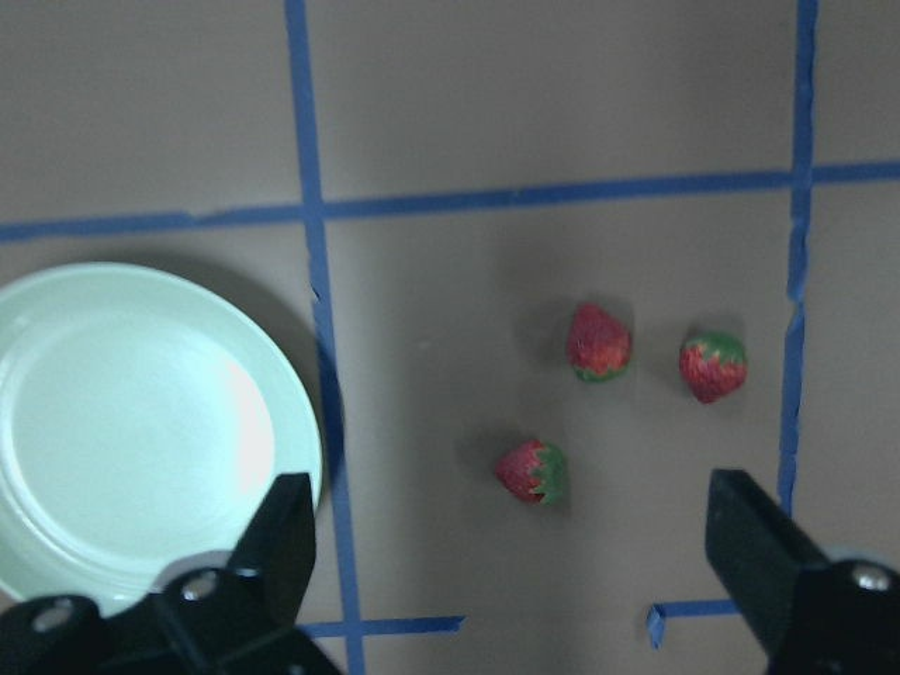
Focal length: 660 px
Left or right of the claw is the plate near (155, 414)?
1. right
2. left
2
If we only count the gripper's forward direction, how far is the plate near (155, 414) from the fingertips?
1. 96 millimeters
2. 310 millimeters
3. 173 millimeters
3
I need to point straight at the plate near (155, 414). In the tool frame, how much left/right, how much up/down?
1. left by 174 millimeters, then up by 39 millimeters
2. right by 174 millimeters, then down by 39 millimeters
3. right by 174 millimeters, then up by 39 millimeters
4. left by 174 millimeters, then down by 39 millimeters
4
